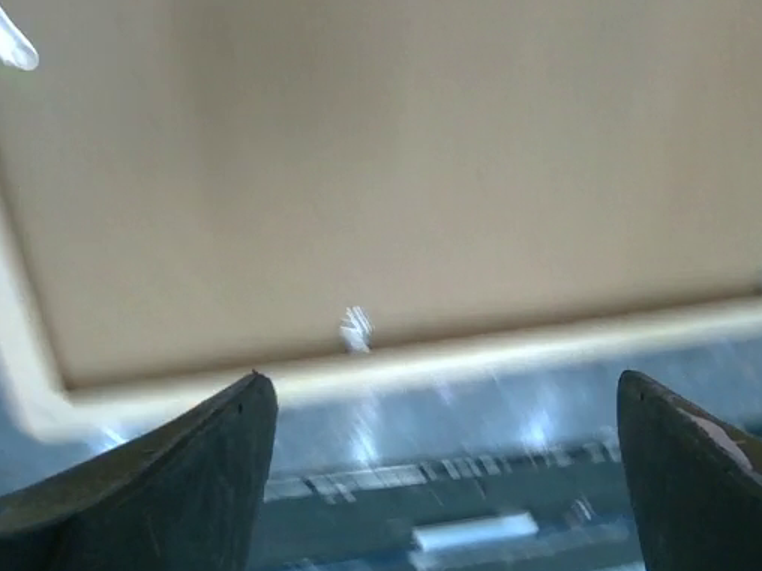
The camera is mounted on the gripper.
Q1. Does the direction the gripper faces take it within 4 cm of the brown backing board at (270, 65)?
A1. No

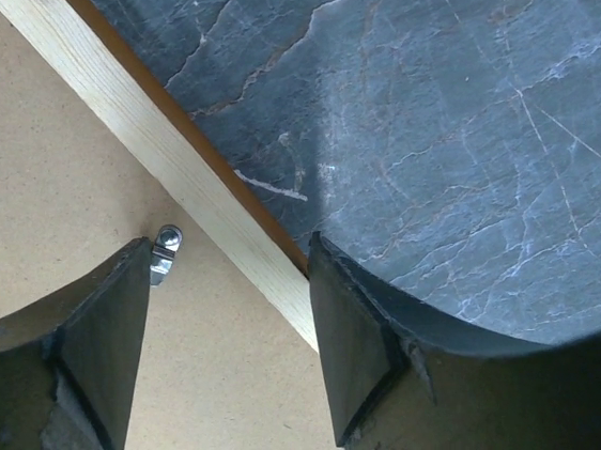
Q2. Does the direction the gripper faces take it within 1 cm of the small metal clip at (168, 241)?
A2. No

